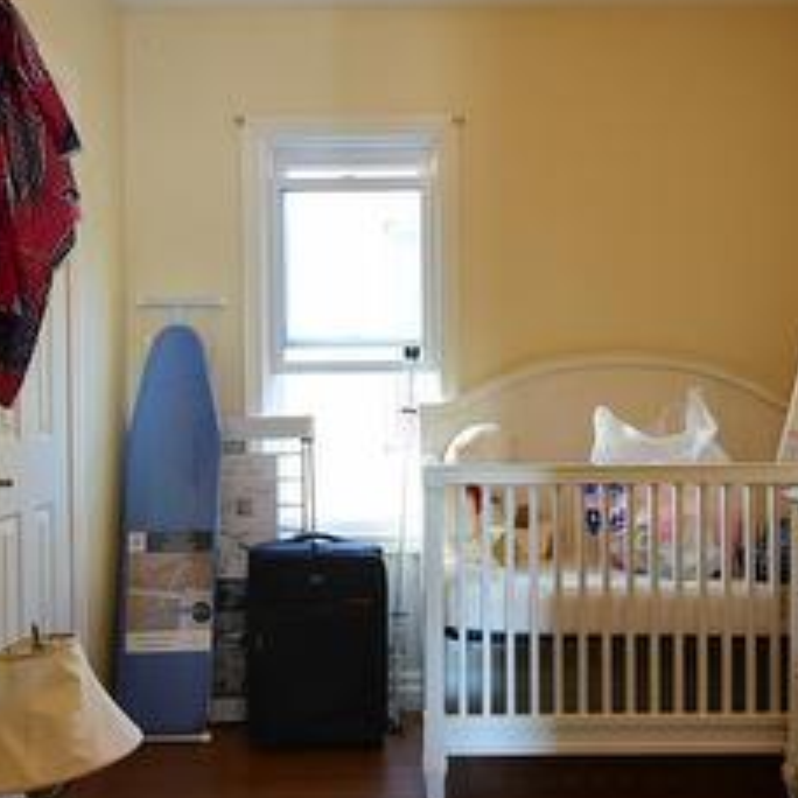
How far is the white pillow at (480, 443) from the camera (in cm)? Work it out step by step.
Edges: (444, 450), (511, 447)
Actual span ≈ 22.2 cm
Span in pixels = √((511 - 444)² + (450 - 447)²) = 67 px
Focal length ≈ 880 px
Distance from the camera = focal length × actual span / span in pixels = 880 × 22.2 / 67 = 291.6 cm
